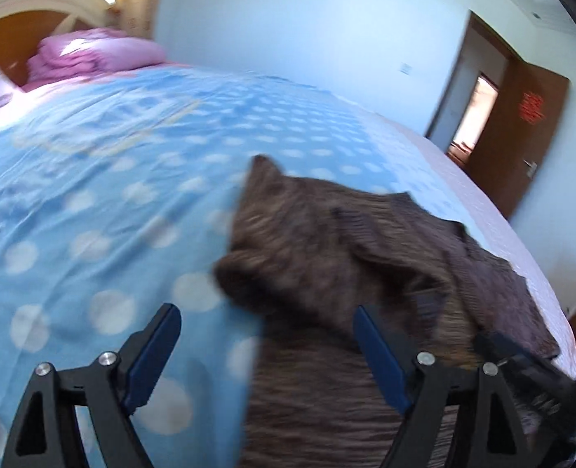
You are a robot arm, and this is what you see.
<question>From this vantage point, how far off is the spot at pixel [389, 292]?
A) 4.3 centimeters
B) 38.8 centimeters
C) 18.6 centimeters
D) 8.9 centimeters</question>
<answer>C) 18.6 centimeters</answer>
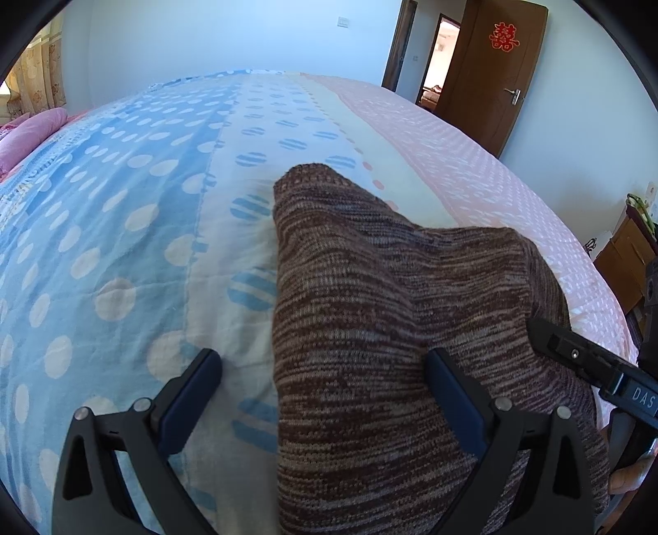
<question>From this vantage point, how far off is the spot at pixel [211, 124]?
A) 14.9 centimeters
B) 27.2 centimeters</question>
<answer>B) 27.2 centimeters</answer>
